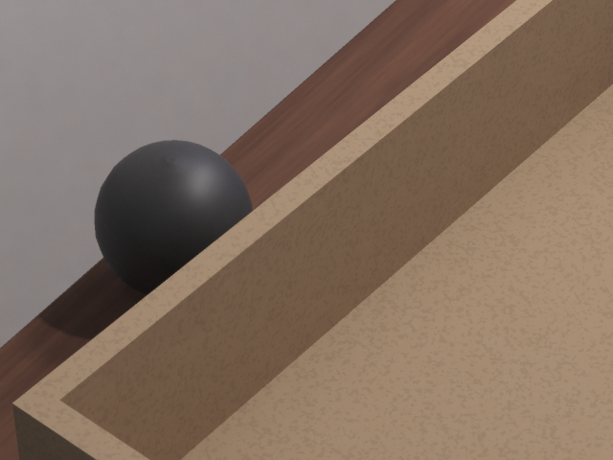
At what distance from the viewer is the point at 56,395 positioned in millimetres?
691

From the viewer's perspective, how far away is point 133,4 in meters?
1.351

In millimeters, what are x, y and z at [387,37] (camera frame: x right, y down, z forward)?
(33, -79, 937)

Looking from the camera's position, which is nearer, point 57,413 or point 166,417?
point 57,413

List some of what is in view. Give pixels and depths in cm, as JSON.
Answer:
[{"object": "ball", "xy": [166, 210], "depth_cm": 78.8}]

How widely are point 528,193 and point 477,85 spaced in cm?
6.5

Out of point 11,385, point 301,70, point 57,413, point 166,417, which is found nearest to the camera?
point 57,413

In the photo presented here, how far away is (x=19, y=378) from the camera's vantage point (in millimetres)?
798

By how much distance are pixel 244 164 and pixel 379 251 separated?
89mm

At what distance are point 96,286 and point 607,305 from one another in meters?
0.185

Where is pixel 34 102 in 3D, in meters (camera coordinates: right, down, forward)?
(-0.156, -0.073, 1.307)

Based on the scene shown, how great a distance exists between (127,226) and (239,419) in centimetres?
7.7

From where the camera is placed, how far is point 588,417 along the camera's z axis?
0.782m

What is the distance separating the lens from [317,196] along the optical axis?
76.0 centimetres

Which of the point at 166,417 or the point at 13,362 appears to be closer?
the point at 166,417

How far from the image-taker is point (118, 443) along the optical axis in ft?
2.222

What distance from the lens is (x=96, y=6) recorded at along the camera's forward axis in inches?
51.93

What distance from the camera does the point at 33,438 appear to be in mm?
692
